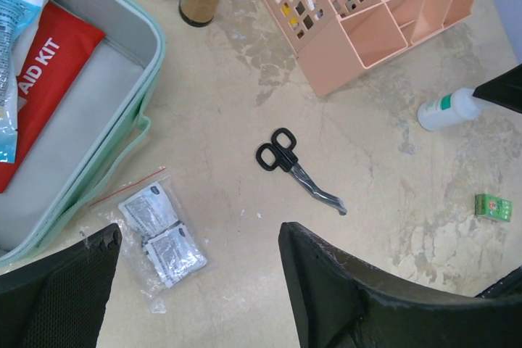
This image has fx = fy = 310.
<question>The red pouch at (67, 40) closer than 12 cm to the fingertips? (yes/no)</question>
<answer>No</answer>
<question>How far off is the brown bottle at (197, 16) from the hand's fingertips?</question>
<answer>31.1 cm</answer>
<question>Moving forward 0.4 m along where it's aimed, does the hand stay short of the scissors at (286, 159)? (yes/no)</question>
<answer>No</answer>
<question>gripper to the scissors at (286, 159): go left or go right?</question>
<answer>Right</answer>
